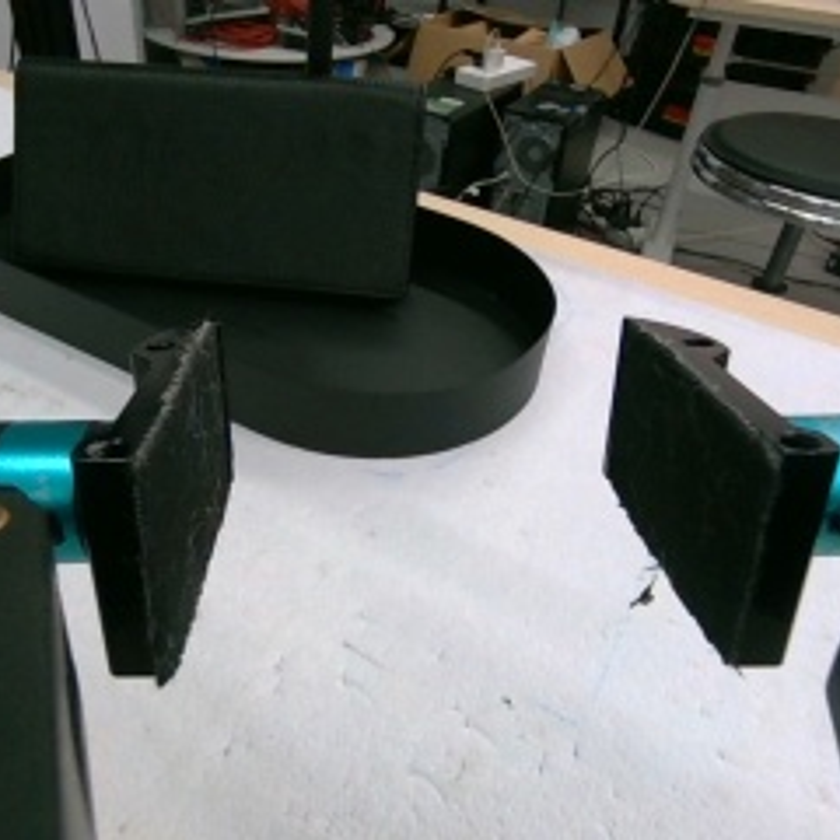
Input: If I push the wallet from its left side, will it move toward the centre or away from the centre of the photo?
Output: toward the centre
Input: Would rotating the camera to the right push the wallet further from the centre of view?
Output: yes
